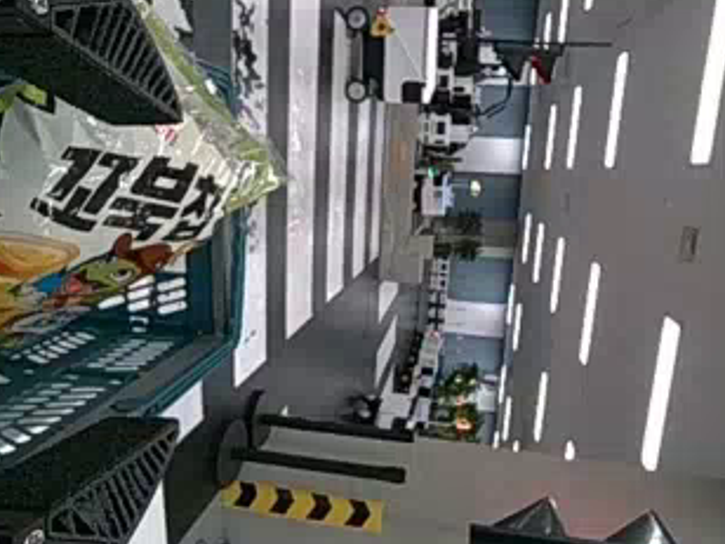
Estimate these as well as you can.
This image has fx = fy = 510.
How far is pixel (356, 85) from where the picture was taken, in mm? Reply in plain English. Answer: Pixel (356, 85) is at a depth of 4190 millimetres.
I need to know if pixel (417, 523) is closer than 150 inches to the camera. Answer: yes
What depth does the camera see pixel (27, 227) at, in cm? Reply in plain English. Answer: The depth of pixel (27, 227) is 23.7 centimetres.
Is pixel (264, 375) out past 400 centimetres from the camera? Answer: no
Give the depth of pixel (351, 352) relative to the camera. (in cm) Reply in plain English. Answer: From the viewpoint of this photo, pixel (351, 352) is 537.1 centimetres away.
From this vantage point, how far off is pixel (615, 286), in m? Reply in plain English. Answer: The distance from the camera to pixel (615, 286) is 5.273 metres.
